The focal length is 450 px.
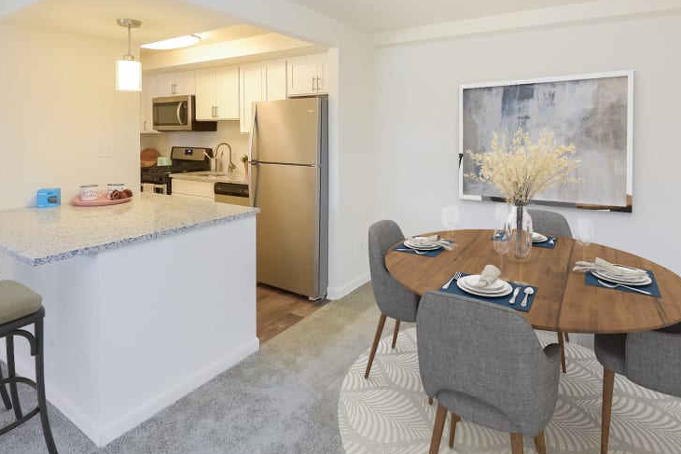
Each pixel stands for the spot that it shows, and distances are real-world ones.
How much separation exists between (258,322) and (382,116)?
2.12 metres

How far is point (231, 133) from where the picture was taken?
17.6 feet

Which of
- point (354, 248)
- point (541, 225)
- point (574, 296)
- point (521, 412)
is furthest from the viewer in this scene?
point (354, 248)

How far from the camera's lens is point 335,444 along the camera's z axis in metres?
2.07

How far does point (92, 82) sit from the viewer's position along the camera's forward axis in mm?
3161

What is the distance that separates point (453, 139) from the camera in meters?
3.77

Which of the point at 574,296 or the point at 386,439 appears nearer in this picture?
the point at 574,296

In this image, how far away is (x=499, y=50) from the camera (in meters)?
3.47

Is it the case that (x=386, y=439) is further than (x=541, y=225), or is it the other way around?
(x=541, y=225)

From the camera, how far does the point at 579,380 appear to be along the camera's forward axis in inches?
100

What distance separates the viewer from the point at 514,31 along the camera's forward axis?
331 centimetres

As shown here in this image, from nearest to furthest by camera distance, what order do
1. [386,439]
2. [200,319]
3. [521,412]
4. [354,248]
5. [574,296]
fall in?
[521,412], [574,296], [386,439], [200,319], [354,248]

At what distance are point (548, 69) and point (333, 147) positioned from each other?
1.77m

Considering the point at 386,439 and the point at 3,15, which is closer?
the point at 386,439

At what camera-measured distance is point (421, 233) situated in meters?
4.11

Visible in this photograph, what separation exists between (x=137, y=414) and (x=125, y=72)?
6.40 feet

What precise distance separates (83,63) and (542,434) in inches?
138

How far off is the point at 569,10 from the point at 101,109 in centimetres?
343

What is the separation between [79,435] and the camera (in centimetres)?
212

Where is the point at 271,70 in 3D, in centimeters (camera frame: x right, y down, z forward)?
(-67, -152, 424)

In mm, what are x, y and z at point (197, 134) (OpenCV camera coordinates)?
(-1846, -1200, 5730)

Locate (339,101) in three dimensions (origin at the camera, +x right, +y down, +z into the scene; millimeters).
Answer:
(-11, -1049, 3645)

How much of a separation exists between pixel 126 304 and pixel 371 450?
1298 mm
